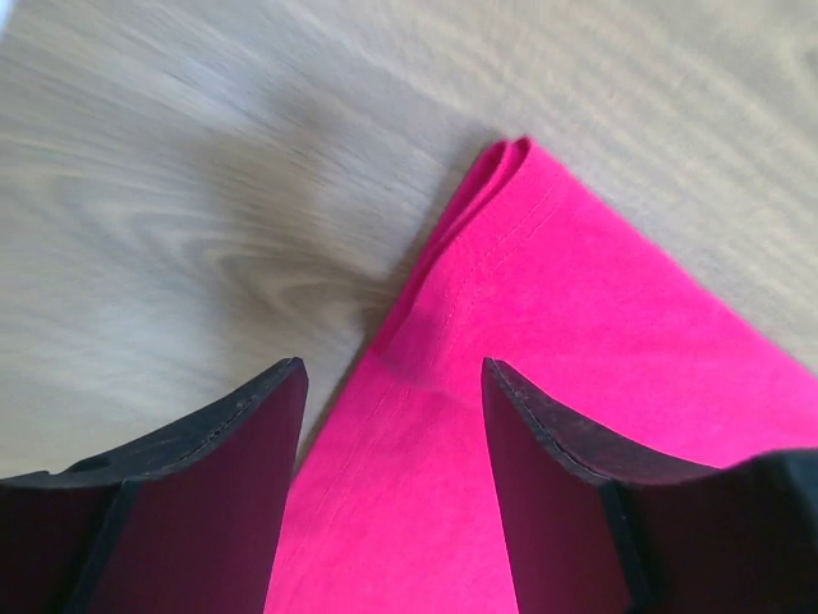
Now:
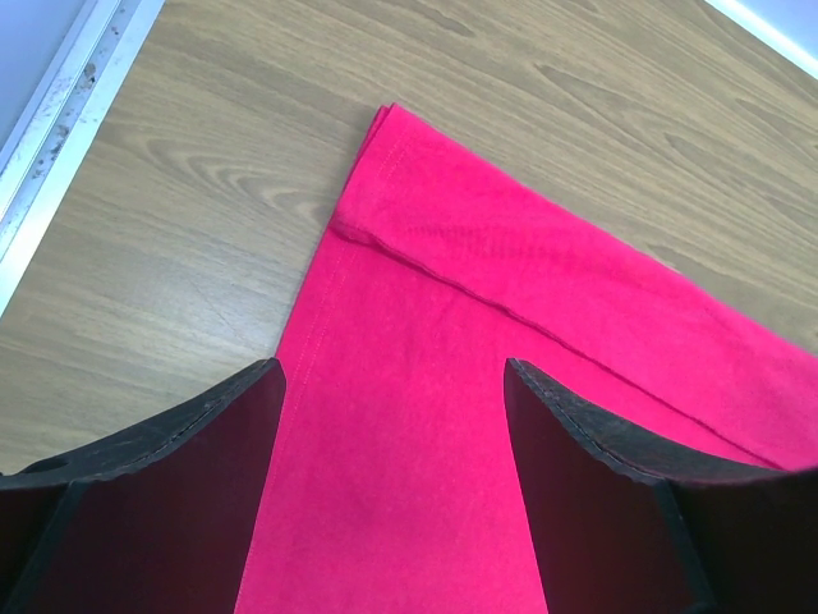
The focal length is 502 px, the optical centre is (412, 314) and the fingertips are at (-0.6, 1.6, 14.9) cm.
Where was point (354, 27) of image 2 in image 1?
out of view
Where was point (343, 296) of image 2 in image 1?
[379, 449]
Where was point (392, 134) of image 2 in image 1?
[514, 200]
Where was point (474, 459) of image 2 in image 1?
out of view
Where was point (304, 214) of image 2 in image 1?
[334, 322]
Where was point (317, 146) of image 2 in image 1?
[372, 199]
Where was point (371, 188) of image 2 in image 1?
[455, 295]
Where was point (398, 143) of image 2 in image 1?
[519, 216]
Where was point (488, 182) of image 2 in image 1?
[650, 282]
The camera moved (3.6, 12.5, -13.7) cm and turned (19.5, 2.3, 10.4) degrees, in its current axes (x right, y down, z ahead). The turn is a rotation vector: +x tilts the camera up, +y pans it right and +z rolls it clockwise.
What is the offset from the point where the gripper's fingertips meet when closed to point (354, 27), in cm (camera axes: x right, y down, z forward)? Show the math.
Match in image 1: out of view, so can't triangulate
Depth ≈ 32.0 cm
Right of the camera ≈ -3.7 cm
Down from the camera ≈ -18.5 cm
From the fingertips = (right, down, depth) - fingertips = (-3.7, -18.5, 32.0) - (-0.6, 1.6, 14.9) = (-3.1, -20.1, 17.1) cm
Between the fingers? no
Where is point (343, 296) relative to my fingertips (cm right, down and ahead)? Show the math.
Match in image 1: (379, 449)
Lens distortion: small
With the camera's turn undone = (379, 449) rotated by (-19.5, -2.3, -10.4) degrees = (398, 666)
Parallax in y = 666 - 296 = 370 px
Pixels from centre = 666 - 314 = 352 px
Depth = (focal length · move down - pixels from centre · move ahead) / parallax = (502 · 12.5 - 352 · (-13.7)) / 370 = (6275 - (-4822.4)) / 370 = 11097.4 / 370 = 30.0 cm
Right of the camera = (x - centre x) · depth / focal length = (343 - 412) · 30.0 / 502 = -4.1 cm
Down from the camera = (y - centre y) · depth / focal length = (296 - 314) · 30.0 / 502 = -1.1 cm
From the fingertips = (right, down, depth) - fingertips = (-4.1, -1.1, 30.0) - (-0.6, 1.6, 14.9) = (-3.5, -2.7, 15.1) cm
Between the fingers? no
